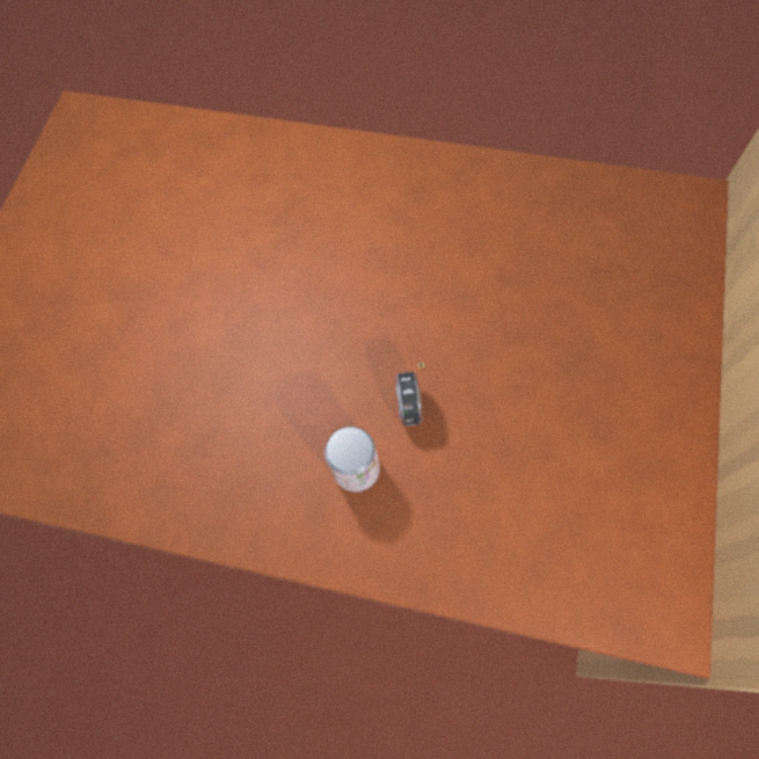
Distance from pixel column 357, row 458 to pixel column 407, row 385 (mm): 145
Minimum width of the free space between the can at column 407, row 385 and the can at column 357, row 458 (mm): 58
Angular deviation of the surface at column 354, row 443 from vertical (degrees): 90
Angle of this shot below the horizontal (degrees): 67
